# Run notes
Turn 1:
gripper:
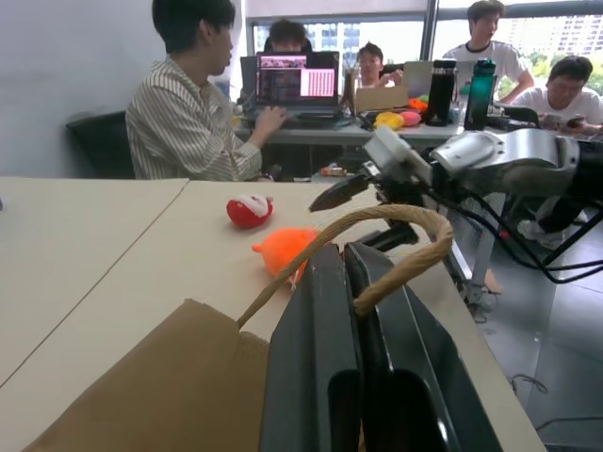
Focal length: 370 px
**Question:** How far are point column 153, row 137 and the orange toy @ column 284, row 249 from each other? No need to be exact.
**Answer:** About 68 centimeters

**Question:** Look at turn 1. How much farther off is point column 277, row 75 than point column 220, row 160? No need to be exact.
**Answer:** About 27 centimeters

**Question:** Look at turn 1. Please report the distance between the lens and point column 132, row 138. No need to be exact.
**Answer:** About 96 centimeters

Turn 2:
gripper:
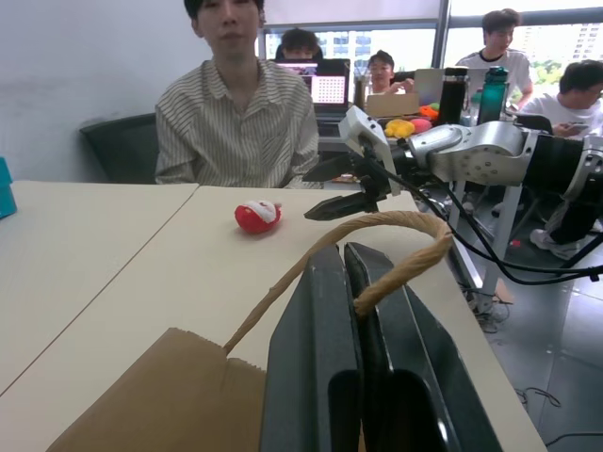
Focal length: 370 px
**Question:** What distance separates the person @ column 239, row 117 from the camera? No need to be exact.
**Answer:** About 88 centimeters

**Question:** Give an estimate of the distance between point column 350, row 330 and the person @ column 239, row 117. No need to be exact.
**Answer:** About 88 centimeters

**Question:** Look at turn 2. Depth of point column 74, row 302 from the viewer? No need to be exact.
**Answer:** About 39 centimeters

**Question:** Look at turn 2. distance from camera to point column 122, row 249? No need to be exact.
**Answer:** About 50 centimeters

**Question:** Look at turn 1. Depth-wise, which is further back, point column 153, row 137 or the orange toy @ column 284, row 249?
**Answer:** Point column 153, row 137

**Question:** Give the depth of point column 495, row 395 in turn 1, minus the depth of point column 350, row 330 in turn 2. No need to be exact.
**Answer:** 23 centimeters

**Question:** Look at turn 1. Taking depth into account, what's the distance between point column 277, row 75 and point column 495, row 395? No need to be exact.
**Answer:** About 118 centimeters

